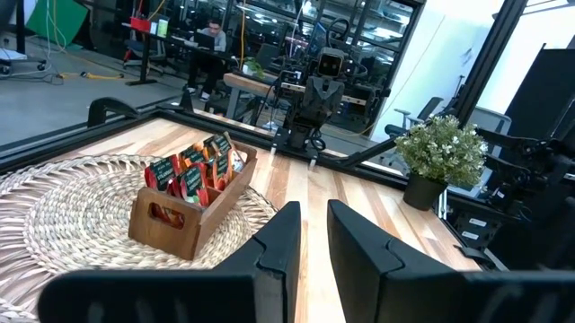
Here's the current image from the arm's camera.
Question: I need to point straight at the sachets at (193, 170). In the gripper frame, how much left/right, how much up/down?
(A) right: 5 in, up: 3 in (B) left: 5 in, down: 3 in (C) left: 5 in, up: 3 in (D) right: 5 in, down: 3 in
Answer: (B)

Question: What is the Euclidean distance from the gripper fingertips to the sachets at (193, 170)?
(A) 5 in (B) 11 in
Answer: (B)

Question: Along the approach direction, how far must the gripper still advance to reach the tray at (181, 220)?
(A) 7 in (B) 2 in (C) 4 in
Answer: (A)

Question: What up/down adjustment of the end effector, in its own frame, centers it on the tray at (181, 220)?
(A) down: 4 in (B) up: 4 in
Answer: (A)

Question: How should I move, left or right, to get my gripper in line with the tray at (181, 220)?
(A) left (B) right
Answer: (A)

